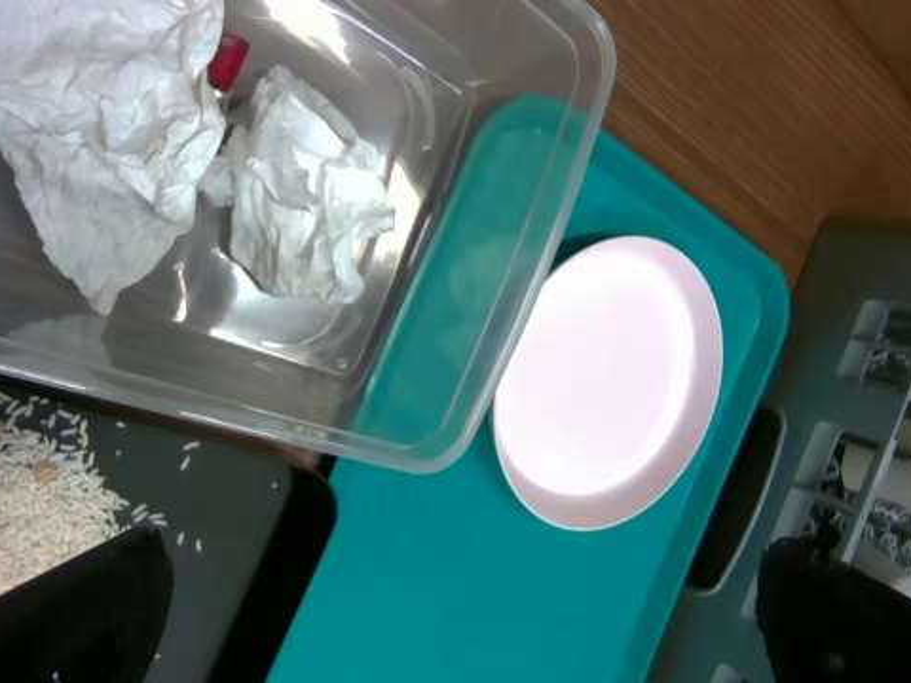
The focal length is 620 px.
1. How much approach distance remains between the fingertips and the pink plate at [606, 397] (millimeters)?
281
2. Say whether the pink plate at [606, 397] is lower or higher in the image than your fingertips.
higher
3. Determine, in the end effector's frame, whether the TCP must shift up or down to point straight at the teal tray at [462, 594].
down
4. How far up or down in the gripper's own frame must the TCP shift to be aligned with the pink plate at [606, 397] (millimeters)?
down 141
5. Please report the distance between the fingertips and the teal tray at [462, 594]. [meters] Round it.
0.31
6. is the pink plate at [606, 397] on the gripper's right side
yep
